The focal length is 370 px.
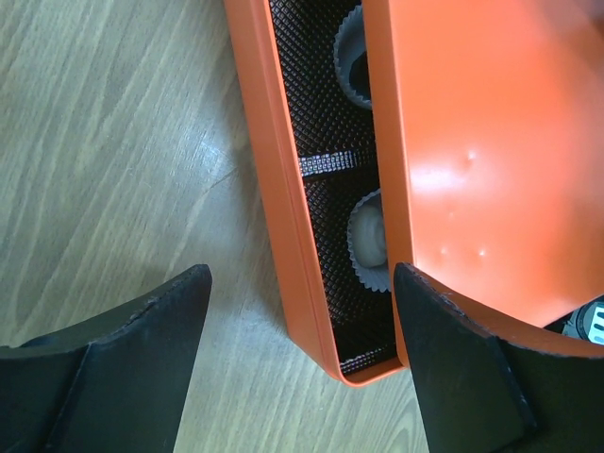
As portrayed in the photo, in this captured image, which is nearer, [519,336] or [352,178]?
[519,336]

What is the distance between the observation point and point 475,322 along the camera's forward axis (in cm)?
8.5

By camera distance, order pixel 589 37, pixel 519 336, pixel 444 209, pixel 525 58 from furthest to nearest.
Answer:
pixel 589 37 → pixel 525 58 → pixel 444 209 → pixel 519 336

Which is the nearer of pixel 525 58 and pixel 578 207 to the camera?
pixel 525 58

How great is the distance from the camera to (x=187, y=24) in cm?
19.3

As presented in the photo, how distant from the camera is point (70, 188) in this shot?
0.175 meters

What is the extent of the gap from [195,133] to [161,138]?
18 mm

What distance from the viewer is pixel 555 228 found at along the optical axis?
20.3 centimetres

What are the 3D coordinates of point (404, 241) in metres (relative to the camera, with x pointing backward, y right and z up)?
(-0.161, 0.044, -0.007)

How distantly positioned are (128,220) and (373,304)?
144 mm

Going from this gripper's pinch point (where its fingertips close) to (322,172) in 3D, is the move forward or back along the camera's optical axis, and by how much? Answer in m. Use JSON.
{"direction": "forward", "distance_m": 0.024}

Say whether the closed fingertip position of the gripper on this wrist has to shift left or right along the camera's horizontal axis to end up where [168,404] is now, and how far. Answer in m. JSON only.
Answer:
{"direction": "left", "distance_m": 0.037}

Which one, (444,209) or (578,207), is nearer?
(444,209)

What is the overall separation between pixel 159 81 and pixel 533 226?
0.211m

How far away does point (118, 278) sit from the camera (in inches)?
7.26

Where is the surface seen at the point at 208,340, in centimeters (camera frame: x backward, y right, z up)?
(-20.3, -5.3, -6.4)

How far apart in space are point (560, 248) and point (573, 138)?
0.207 feet

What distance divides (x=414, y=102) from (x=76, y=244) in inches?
6.70

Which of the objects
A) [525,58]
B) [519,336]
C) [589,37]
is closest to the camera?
[519,336]

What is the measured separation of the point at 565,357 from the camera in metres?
0.052

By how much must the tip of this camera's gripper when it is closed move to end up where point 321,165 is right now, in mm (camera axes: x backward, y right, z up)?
(-24, 10, 46)

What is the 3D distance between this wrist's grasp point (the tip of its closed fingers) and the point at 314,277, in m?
0.019

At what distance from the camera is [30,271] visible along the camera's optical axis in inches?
6.69

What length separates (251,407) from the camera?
21.3 centimetres

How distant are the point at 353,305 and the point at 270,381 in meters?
0.067

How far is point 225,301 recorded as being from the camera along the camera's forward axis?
0.205 m

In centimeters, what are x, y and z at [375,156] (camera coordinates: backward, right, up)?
(-18.7, 3.6, 3.5)
